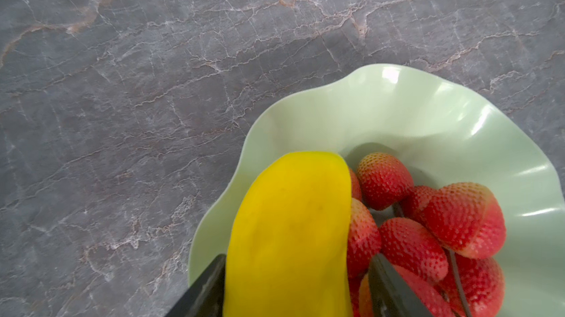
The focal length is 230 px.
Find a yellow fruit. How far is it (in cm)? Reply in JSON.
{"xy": [286, 241], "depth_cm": 8.3}
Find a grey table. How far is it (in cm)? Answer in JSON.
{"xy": [112, 85], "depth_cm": 17.6}
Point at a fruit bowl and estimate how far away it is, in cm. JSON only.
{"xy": [425, 113], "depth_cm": 15.5}
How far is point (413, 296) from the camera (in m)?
0.071
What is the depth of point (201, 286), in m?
0.074
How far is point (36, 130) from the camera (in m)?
0.165
